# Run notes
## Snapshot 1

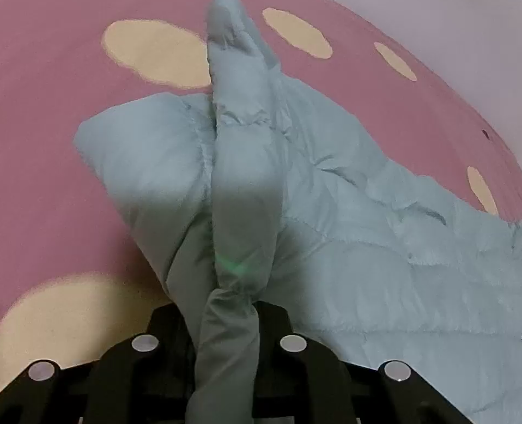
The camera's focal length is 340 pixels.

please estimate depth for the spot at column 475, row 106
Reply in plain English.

The spot at column 475, row 106 is at a depth of 75.4 cm.

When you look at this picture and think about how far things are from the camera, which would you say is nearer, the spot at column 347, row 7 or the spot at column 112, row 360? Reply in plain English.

Checking the spot at column 347, row 7 against the spot at column 112, row 360, the one with less depth is the spot at column 112, row 360.

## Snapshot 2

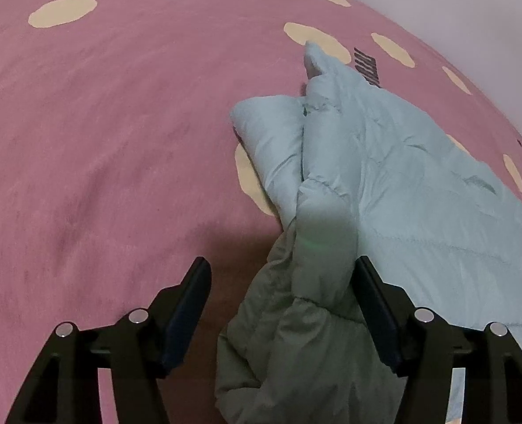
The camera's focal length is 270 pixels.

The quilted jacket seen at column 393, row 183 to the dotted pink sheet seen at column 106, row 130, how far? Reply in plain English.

The quilted jacket seen at column 393, row 183 and the dotted pink sheet seen at column 106, row 130 are 19.3 cm apart.

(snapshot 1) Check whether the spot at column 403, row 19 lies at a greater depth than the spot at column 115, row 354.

yes

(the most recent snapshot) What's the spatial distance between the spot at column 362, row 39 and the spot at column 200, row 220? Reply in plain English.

Straight-line distance, the spot at column 362, row 39 to the spot at column 200, row 220: 42.3 cm.

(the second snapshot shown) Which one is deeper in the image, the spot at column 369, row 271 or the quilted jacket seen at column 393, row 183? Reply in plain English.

As for the quilted jacket seen at column 393, row 183 and the spot at column 369, row 271, the farther away is the quilted jacket seen at column 393, row 183.

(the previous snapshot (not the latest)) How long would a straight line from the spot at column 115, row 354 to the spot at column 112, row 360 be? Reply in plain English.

The estimated distance from the spot at column 112, row 360 to the spot at column 115, row 354 is 0.2 cm.

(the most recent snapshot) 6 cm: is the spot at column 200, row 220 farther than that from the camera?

yes

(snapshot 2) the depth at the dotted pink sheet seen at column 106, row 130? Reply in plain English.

As far as I can tell, the dotted pink sheet seen at column 106, row 130 is 14.7 cm from the camera.

